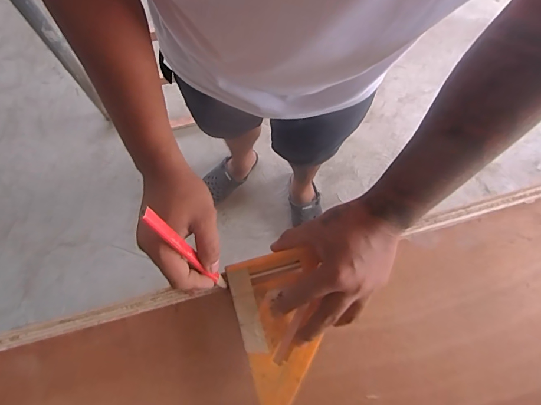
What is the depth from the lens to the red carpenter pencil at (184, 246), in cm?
36.1
